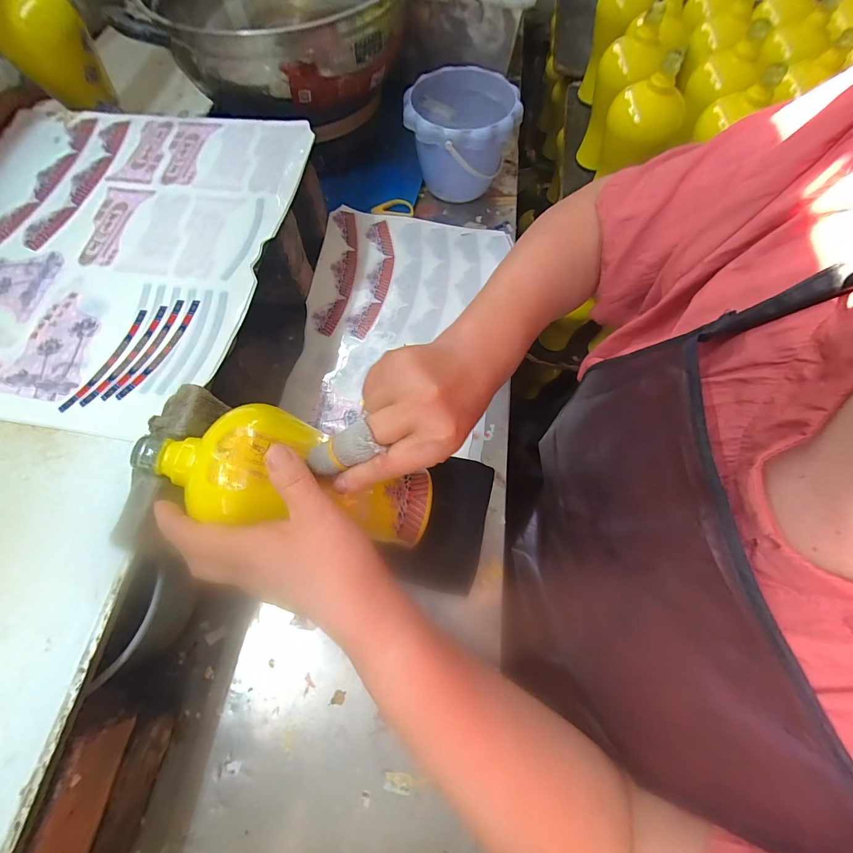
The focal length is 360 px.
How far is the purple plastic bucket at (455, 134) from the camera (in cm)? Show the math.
Opposite edges: (462, 66), (462, 203)
Physical span ≈ 20.3 cm
Apparent span = 203 - 66 = 137 px
Depth = focal length * physical span / apparent span = 360 * 20.3 / 137 = 53.3 cm
